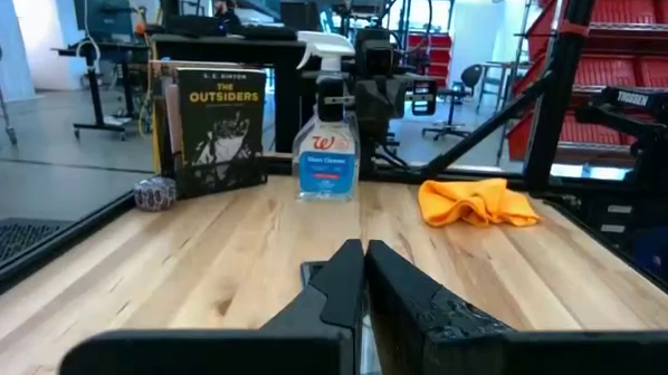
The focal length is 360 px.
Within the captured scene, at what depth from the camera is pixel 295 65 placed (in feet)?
3.304

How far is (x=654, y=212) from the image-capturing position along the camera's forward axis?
28.65 inches

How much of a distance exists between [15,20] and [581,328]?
5.578 m

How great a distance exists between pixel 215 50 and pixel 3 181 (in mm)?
2595

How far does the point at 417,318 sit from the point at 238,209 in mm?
550

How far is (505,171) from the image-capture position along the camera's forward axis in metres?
0.796

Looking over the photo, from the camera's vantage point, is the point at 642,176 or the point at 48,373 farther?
the point at 642,176

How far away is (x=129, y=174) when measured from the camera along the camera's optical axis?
9.369 ft

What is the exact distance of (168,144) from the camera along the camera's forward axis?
0.606 m

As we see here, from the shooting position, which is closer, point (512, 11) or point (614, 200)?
point (614, 200)

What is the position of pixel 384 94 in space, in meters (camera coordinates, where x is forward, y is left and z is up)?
(0.553, -0.077, 0.141)

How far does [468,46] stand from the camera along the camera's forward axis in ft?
13.132

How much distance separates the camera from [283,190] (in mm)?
681

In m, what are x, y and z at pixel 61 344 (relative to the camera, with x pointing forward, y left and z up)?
(0.300, 0.230, -0.133)

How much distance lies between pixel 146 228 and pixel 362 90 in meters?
0.367

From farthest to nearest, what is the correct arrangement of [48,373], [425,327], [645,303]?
1. [645,303]
2. [48,373]
3. [425,327]

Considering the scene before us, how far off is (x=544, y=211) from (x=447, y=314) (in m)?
0.688

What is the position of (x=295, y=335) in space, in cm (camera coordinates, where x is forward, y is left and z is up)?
(3.5, 0.4, -1.4)

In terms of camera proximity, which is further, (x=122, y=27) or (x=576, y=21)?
(x=122, y=27)

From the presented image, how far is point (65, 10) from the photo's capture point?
164.55 inches

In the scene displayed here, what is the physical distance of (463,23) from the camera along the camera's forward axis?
3952mm

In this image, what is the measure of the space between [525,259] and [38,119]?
549.6 centimetres

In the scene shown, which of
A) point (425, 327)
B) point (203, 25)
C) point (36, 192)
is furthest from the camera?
point (36, 192)
